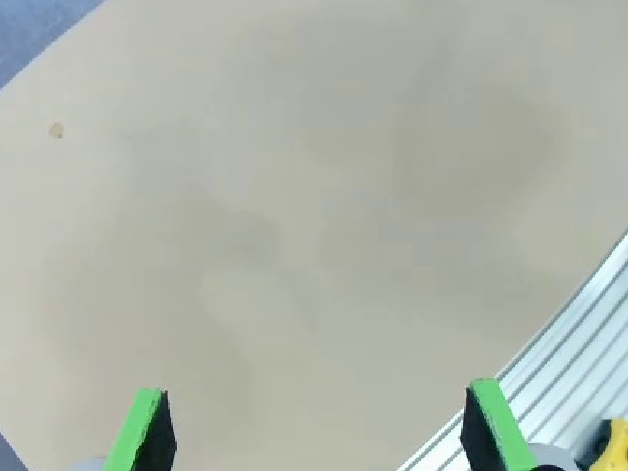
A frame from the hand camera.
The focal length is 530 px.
Could you check which is nearer to the camera, point <385, 119> or point <34, 13>?
point <385, 119>
How far from the camera would you say the table at <334, 157> is in centimetres?
52.2 centimetres
Depth to point <541, 93>, please. Answer in centimetres.
54.4 centimetres
Could you estimate how far point <309, 413> is from the camera in centimetres?
47.7 centimetres
What's the depth to point <395, 110> in centimetres?
53.3 centimetres
Work out how far point <316, 87> is from the camera's viewpoint. Answer in centimetres.
53.5 centimetres
